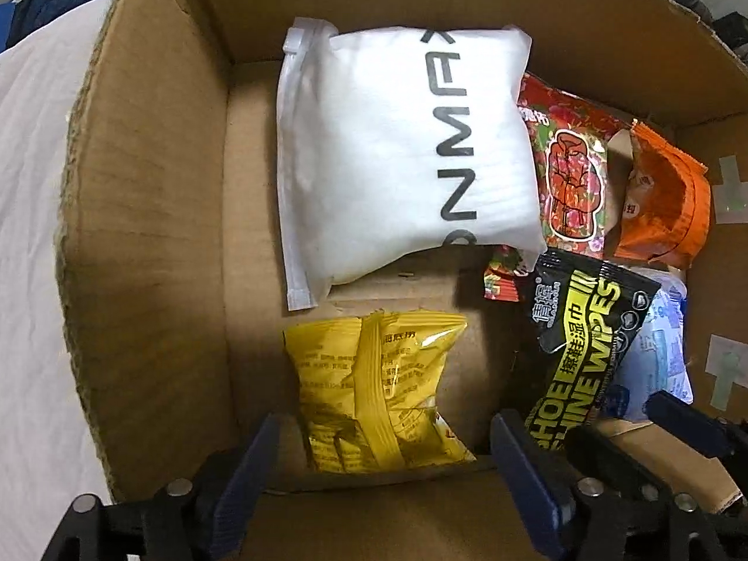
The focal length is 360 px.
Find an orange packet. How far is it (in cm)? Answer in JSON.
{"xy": [667, 203], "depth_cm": 15.3}
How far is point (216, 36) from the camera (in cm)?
11.5
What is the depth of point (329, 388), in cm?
14.3
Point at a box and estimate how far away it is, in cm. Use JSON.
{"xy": [172, 282], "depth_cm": 11.2}
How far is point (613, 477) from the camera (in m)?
0.100
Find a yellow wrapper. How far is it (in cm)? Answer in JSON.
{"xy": [367, 375], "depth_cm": 14.2}
